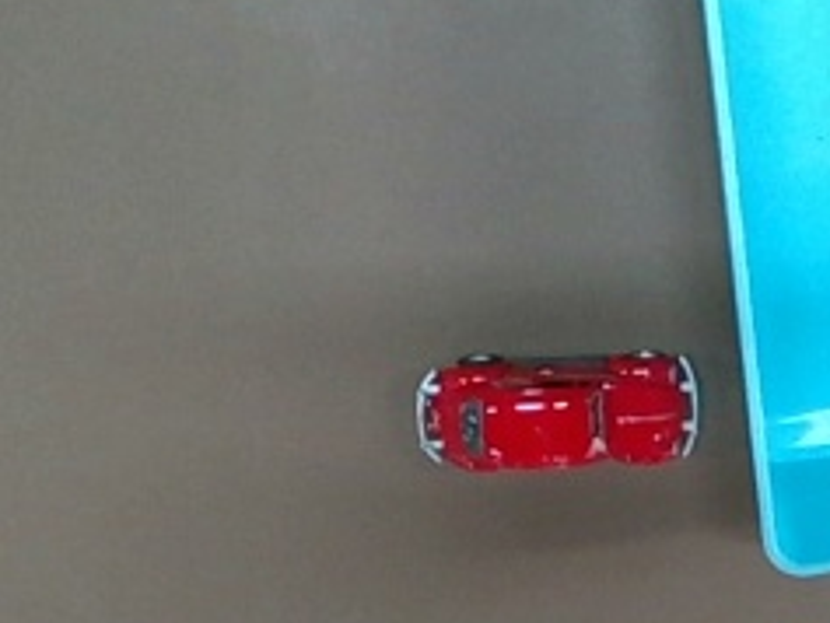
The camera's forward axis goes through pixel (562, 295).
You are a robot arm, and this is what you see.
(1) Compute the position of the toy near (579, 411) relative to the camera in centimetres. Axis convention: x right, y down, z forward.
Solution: (0.7, 4.6, 53.8)
